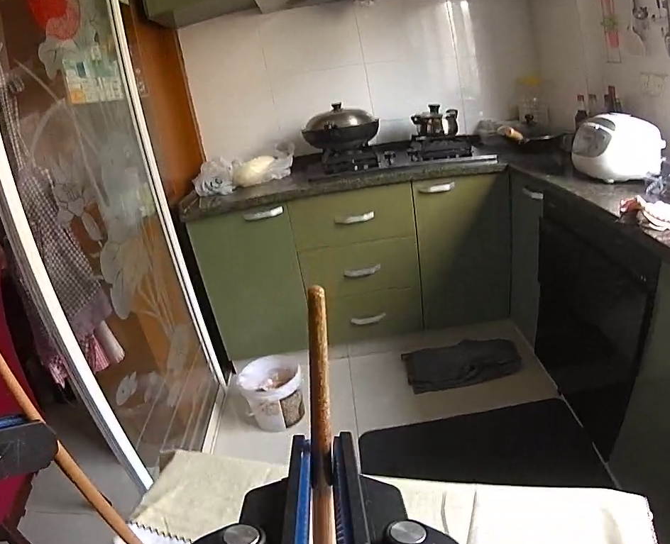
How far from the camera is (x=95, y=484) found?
1394 mm

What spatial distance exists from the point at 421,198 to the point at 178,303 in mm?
987

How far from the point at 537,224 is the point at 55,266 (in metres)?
1.459

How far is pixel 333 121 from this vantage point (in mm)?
1679

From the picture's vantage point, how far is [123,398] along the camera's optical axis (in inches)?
39.46

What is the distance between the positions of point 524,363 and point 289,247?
1.065 metres

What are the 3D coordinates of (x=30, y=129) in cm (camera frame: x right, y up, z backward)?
(-66.9, 35.6, -77.8)

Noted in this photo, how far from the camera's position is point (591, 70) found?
1.506 meters

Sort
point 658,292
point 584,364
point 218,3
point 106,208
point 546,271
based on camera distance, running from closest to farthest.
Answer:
point 658,292
point 106,208
point 584,364
point 546,271
point 218,3

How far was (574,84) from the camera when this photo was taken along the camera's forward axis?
1.646m

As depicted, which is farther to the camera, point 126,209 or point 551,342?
point 551,342

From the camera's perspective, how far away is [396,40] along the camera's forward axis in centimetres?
189.4

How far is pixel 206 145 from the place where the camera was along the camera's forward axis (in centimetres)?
204.9

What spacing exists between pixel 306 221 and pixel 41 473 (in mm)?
1589

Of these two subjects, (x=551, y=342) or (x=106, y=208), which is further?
(x=551, y=342)

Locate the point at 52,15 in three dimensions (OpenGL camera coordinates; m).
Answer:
(-0.725, 0.737, -0.845)

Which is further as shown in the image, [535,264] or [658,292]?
[535,264]

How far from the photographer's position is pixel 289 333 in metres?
1.877

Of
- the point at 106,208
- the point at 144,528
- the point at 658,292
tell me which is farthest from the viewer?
the point at 106,208

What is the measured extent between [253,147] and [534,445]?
1.768 meters

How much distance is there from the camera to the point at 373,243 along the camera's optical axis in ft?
5.609

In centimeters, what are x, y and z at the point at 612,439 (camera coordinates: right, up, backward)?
(82.5, -45.0, -102.7)

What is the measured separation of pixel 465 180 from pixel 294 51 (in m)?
1.015
